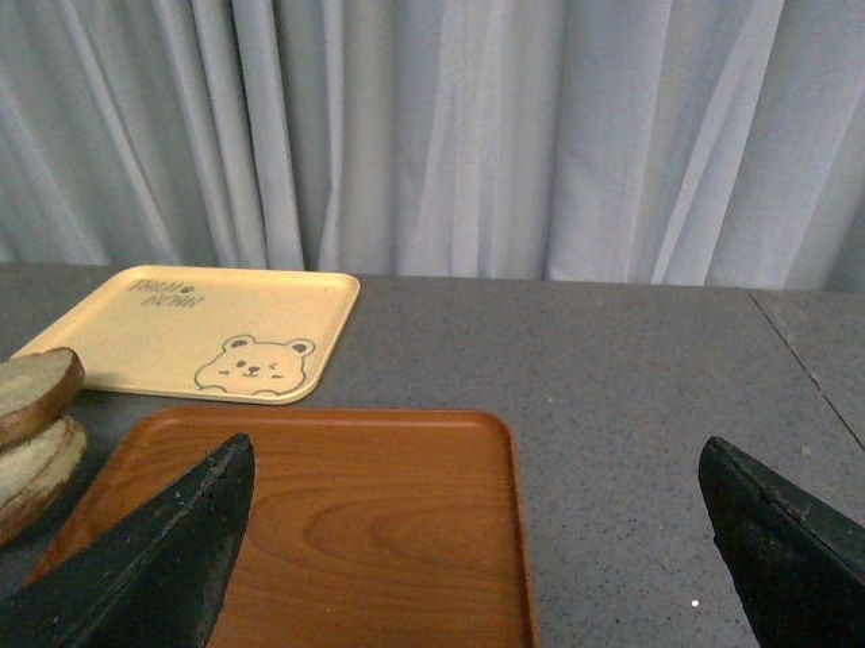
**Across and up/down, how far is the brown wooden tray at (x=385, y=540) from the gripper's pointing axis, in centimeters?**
left: 4, down: 23

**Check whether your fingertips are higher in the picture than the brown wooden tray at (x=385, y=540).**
yes

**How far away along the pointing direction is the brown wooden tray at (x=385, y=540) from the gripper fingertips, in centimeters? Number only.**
16

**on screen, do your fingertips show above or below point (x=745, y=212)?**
below

